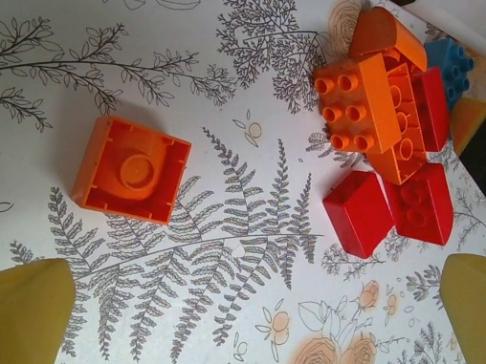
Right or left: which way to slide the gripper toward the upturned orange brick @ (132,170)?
Left.

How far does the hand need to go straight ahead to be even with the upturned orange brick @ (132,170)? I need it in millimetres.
Approximately 43 mm.

